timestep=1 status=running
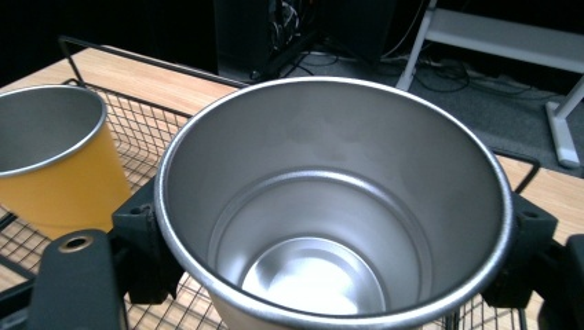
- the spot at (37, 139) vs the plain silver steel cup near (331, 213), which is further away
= spot at (37, 139)
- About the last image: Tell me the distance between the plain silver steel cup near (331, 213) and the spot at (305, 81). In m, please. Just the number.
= 0.056
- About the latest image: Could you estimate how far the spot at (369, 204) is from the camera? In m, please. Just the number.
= 0.115
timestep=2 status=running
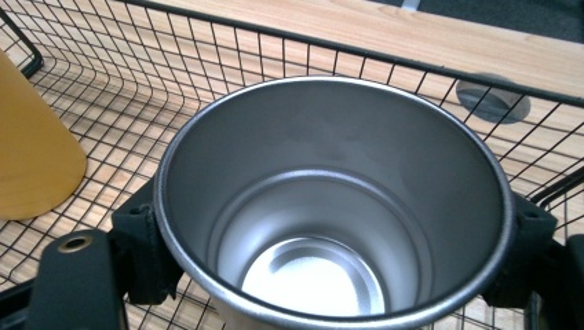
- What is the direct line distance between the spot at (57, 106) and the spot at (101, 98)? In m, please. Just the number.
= 0.033
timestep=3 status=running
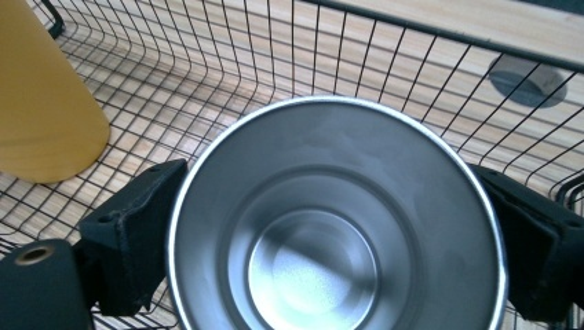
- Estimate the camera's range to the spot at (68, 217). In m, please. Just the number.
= 0.163
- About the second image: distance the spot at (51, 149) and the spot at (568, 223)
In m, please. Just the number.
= 0.279
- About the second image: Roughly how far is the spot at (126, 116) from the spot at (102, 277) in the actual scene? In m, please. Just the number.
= 0.187
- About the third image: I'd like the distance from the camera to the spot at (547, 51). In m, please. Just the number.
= 0.215
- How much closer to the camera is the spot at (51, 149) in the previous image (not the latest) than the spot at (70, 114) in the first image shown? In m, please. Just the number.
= 0.060
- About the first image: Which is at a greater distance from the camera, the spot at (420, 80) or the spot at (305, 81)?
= spot at (420, 80)
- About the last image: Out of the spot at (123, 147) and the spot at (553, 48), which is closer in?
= spot at (123, 147)
